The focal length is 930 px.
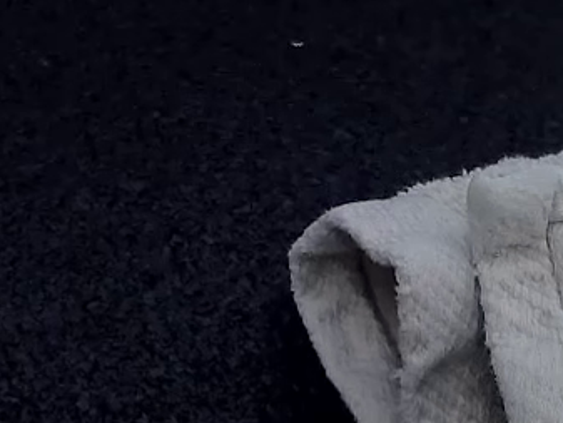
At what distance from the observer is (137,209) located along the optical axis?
0.171 m

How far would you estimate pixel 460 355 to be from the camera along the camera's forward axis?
13.1 centimetres

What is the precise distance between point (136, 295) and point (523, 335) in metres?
0.068

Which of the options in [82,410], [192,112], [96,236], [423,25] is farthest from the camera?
[423,25]

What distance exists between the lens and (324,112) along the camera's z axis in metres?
0.197

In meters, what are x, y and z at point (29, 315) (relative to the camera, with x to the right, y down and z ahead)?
(-0.043, 0.017, 0.153)

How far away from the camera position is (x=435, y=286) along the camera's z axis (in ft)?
0.430

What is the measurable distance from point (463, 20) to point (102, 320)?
0.127 meters

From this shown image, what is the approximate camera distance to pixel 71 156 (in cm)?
17.6

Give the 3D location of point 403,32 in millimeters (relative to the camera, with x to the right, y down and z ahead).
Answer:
(30, -44, 220)

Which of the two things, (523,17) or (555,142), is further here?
(523,17)

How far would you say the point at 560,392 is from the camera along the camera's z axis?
124 millimetres

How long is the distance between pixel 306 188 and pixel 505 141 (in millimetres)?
52

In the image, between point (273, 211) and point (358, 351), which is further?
point (273, 211)

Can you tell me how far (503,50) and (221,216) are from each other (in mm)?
94

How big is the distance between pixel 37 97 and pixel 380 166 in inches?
2.86

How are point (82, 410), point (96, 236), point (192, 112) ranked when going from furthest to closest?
point (192, 112)
point (96, 236)
point (82, 410)

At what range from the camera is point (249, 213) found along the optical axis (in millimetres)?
176

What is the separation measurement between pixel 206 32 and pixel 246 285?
0.069 meters

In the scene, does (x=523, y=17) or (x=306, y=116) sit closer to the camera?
(x=306, y=116)

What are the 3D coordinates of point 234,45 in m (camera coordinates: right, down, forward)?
(-0.011, -0.037, 0.205)

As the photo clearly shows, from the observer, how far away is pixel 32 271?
15.8 centimetres

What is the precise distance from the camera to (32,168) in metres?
0.173
